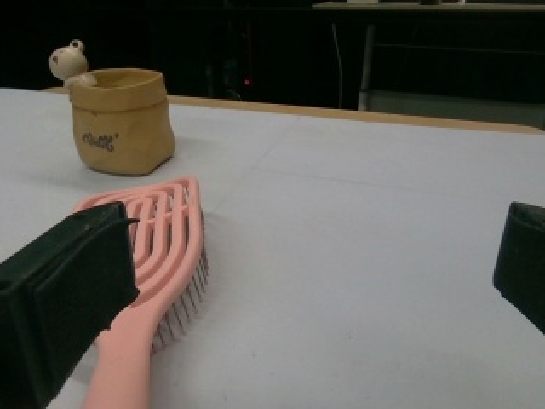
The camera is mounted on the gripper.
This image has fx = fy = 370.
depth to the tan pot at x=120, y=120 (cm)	29.1
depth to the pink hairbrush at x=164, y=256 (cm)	17.7
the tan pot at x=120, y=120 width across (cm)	7.7
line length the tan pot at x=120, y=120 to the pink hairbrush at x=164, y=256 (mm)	163
